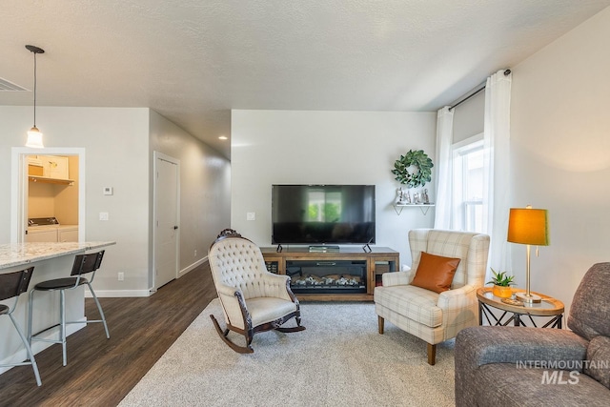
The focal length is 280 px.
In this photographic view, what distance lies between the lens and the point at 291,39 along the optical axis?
2248 mm

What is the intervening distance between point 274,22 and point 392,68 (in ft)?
4.22

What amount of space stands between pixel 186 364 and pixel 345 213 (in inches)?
95.8

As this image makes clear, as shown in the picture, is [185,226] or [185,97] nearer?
[185,97]

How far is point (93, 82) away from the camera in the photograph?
307 cm

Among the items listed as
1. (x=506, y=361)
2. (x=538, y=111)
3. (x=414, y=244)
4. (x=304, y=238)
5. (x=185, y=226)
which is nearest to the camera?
(x=506, y=361)

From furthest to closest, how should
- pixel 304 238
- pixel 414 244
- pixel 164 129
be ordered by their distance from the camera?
pixel 164 129 > pixel 304 238 > pixel 414 244

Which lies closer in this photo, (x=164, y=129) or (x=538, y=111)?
(x=538, y=111)

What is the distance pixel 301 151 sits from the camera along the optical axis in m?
4.05

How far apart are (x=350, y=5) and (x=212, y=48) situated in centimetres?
122

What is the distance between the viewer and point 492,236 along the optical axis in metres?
2.76

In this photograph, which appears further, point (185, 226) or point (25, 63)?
point (185, 226)

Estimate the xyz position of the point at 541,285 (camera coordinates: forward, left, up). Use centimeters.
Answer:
(239, -203, -70)

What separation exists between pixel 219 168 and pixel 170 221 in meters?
2.79

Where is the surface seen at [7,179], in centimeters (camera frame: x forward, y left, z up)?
(379, 405, 32)

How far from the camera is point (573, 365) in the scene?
1.43 m

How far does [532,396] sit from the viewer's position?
1.17 m

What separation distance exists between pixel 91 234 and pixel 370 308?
3943 millimetres

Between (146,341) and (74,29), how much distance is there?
8.88 ft

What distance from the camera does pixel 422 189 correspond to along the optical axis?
4.09m

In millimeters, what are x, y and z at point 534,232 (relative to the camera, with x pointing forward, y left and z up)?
(1945, -1600, -200)

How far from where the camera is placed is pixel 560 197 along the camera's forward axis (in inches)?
87.7

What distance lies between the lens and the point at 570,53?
2168mm
